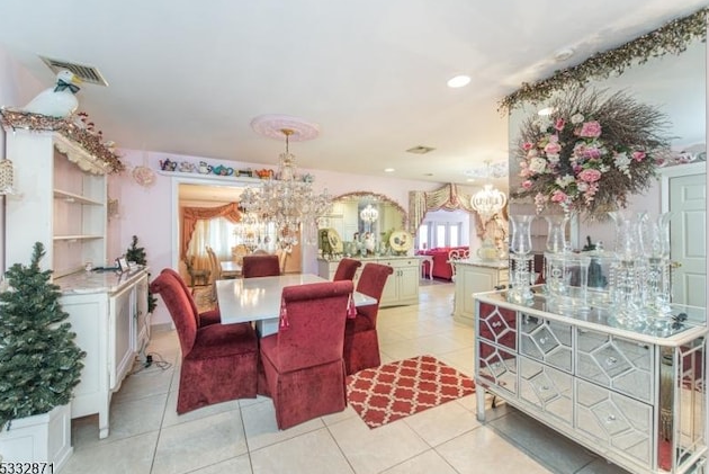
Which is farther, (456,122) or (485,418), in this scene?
(456,122)

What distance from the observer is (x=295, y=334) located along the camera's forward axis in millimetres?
1981

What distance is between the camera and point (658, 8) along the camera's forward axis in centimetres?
146

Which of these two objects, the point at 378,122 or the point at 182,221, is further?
the point at 182,221

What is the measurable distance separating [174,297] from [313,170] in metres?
3.41

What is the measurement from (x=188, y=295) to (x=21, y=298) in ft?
3.69

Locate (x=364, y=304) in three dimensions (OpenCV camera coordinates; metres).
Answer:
(0.08, 0.57, 2.55)

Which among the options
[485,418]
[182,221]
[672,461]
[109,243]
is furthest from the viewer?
[182,221]

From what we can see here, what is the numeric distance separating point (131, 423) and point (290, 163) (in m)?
2.48

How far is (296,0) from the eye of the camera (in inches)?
55.2

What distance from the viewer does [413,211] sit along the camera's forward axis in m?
6.02

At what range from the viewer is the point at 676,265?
1634mm

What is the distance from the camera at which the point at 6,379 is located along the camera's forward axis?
1.51 m

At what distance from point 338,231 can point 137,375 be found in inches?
140

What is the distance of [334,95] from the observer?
2374 mm

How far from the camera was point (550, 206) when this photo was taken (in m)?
2.20

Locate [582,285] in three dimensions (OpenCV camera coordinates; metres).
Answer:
(1.50, 0.32, 1.98)

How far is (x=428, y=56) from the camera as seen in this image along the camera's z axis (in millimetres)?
1844

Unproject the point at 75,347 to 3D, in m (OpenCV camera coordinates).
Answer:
(-1.61, 0.64, 1.76)

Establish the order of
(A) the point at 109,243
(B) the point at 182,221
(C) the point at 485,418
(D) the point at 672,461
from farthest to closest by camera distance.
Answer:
(B) the point at 182,221, (A) the point at 109,243, (C) the point at 485,418, (D) the point at 672,461

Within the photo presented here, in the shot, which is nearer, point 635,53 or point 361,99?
point 635,53

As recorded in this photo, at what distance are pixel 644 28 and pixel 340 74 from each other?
171 centimetres

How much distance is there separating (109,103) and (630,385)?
3.94m
